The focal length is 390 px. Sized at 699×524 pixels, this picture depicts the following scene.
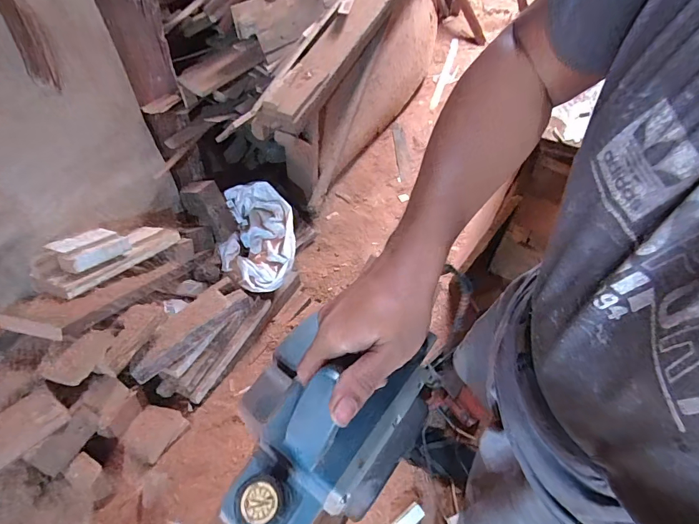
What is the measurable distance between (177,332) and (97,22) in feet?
2.59

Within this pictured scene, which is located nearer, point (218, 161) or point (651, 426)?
point (651, 426)

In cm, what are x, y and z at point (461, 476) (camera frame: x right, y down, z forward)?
(32.6, 62.6, 114.5)

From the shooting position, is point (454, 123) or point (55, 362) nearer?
point (454, 123)

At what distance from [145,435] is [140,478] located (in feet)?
0.34

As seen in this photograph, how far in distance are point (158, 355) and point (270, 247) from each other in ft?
1.60

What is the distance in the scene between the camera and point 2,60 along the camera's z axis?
30.51 inches

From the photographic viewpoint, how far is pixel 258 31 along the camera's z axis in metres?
1.22

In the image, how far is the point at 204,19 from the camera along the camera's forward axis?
4.290ft

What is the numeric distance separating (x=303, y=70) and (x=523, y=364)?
1175mm

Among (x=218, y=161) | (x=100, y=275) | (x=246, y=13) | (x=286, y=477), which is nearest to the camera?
(x=286, y=477)

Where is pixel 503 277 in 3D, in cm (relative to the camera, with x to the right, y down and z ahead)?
(57.8, 5.7, 147.1)

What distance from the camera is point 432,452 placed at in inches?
46.59

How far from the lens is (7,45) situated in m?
0.77

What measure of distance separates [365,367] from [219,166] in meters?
1.58

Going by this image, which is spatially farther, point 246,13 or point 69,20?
point 246,13

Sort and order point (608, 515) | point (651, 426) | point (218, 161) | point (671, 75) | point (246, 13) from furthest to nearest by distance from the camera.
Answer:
1. point (218, 161)
2. point (246, 13)
3. point (608, 515)
4. point (651, 426)
5. point (671, 75)

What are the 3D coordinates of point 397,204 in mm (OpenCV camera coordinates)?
(216, -262, 1782)

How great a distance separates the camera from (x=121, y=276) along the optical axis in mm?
1059

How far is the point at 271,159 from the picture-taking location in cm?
176.4

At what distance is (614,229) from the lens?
0.24 meters

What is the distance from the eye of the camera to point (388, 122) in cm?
198.3

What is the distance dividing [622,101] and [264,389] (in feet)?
1.10
